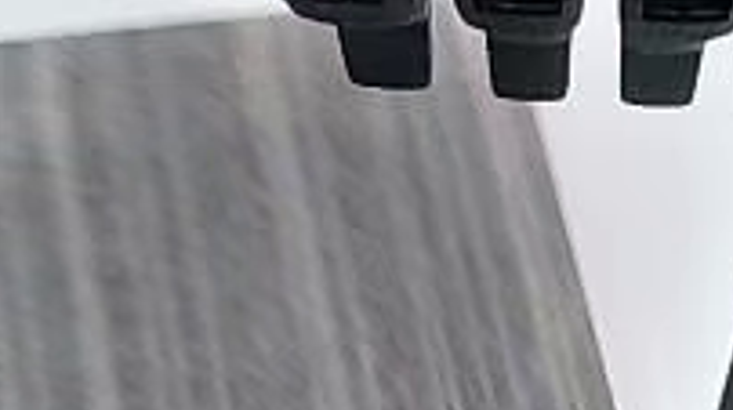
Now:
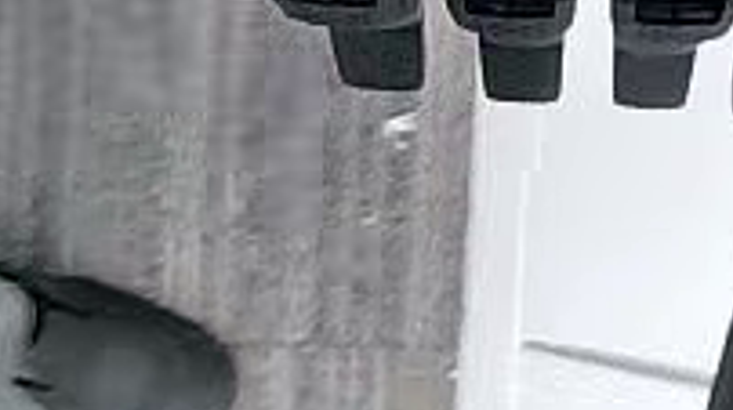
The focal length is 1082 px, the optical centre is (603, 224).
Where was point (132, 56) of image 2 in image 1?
out of view
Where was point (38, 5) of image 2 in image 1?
out of view
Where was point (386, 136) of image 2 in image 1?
out of view
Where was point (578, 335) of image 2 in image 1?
out of view
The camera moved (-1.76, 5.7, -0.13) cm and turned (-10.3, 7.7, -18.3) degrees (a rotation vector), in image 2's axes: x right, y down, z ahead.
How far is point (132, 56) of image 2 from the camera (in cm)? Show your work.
Match in image 1: out of view, so can't triangulate
Depth by eye ≈ 56.4 cm
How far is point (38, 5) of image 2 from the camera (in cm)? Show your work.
Match in image 1: out of view, so can't triangulate
Depth by eye ≈ 54.8 cm
